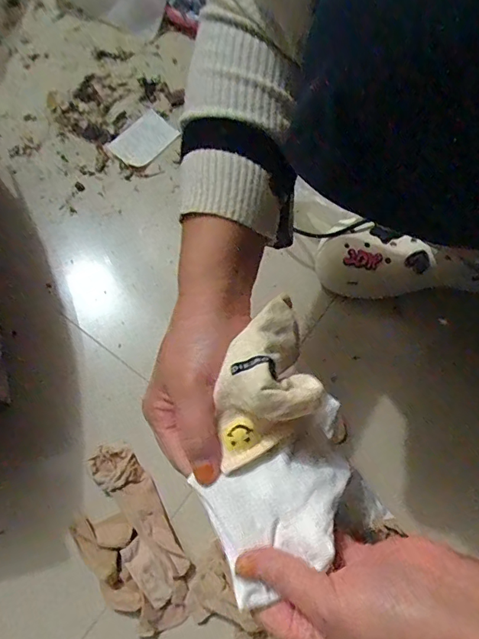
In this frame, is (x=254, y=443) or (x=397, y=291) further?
(x=397, y=291)

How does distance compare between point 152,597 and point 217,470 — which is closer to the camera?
point 217,470

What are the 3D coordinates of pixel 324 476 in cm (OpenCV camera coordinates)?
(5.3, 9.8, 29.4)

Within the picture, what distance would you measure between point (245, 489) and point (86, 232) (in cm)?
44.2

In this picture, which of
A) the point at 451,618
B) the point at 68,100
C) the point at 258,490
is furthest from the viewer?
the point at 68,100

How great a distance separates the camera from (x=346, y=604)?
0.745 ft

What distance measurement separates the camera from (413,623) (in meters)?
0.212

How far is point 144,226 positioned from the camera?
62.8 cm

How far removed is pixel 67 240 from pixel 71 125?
6.58 inches

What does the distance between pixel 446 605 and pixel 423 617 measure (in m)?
0.012

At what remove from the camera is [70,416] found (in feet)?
1.693

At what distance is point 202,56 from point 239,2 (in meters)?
0.038

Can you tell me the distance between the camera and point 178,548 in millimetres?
466

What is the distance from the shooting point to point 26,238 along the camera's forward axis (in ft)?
1.937

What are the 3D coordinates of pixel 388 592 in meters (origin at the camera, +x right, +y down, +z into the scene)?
(0.071, 0.130, 0.224)

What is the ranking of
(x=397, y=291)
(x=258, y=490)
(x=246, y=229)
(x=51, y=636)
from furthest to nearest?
(x=397, y=291), (x=51, y=636), (x=246, y=229), (x=258, y=490)

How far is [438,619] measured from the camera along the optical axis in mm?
210

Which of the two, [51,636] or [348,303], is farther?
[348,303]

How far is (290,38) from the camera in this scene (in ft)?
0.961

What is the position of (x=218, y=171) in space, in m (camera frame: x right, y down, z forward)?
(-0.013, -0.095, 0.303)

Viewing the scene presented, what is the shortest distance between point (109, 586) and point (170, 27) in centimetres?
75.2

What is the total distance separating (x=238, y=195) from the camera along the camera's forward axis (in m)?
0.305

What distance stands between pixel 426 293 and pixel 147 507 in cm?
39.5
